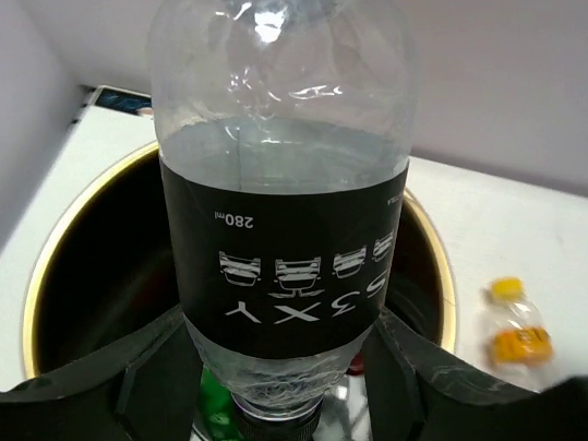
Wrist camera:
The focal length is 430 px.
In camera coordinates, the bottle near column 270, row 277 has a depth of 9cm.
